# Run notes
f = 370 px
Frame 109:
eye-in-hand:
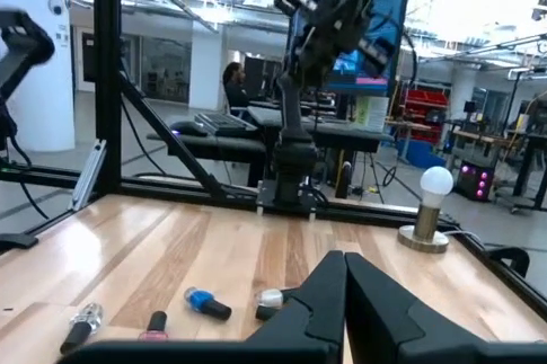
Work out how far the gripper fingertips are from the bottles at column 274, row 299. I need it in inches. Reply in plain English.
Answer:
Measured from the fingertips, the bottles at column 274, row 299 are 13.6 inches away.
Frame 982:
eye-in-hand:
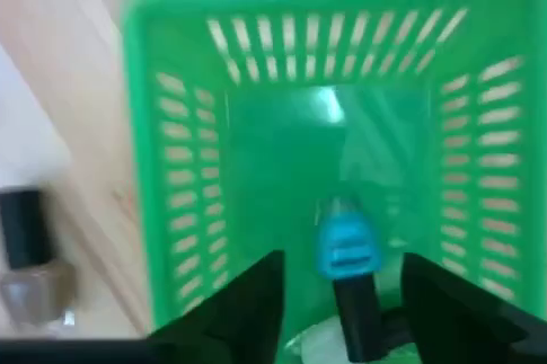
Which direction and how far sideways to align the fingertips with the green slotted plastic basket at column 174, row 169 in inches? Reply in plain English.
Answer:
For the fingers to line up with the green slotted plastic basket at column 174, row 169, the hand should shift 2.0 inches left.
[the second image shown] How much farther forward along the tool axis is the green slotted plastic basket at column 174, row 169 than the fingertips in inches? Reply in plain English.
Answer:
The forward distance from the fingertips along the tool axis to the green slotted plastic basket at column 174, row 169 is 0.4 inches.
